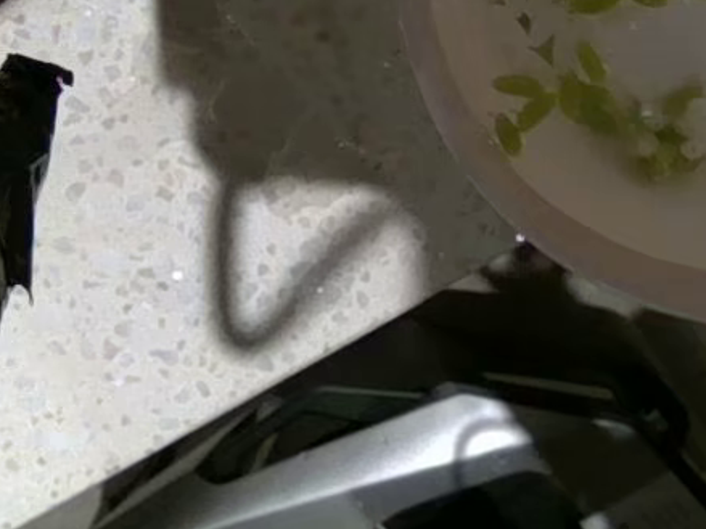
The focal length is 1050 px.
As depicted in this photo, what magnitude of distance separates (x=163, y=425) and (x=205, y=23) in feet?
0.300

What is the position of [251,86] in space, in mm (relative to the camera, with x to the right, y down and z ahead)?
(-19, -34, 200)

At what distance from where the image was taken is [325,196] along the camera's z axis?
0.686ft

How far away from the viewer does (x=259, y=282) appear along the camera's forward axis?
0.218m

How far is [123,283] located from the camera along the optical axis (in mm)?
220

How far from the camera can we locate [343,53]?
0.197 metres

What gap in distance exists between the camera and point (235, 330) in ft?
0.732

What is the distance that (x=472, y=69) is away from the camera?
164 mm

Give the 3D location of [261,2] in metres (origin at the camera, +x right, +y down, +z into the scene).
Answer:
(-0.017, -0.049, 0.193)

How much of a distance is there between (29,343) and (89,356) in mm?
14

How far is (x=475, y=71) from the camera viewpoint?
16.4cm

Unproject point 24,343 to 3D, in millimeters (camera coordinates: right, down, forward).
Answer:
(-72, 17, 229)

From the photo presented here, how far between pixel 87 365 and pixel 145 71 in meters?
0.069

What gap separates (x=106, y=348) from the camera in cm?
22.7

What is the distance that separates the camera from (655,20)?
0.167m

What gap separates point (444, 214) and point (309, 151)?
0.030 metres
